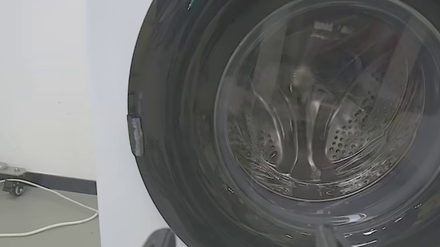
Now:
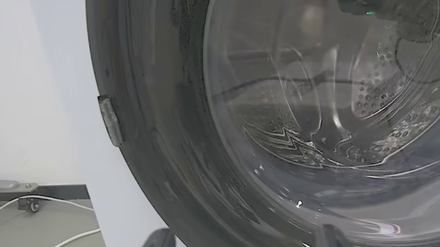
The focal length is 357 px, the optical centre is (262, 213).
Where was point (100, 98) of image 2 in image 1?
[130, 116]
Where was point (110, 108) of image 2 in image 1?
[139, 125]
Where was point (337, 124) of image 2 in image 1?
[311, 163]
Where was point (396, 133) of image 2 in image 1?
[357, 175]
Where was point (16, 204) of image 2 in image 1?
[1, 185]
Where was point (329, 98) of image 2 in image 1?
[307, 142]
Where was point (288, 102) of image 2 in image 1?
[272, 142]
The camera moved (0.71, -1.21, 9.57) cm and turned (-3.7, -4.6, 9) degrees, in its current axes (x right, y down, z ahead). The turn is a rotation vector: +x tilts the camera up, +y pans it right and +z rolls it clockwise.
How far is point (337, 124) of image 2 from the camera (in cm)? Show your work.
Match in image 1: (311, 163)
Lens distortion: small
Without the rotation = (311, 163) rotated by (3.7, 4.6, -9) degrees = (331, 129)
Parallax in x = 331 − 337 = -6 px, too small to triangulate
Estimated depth ≈ 41.4 cm
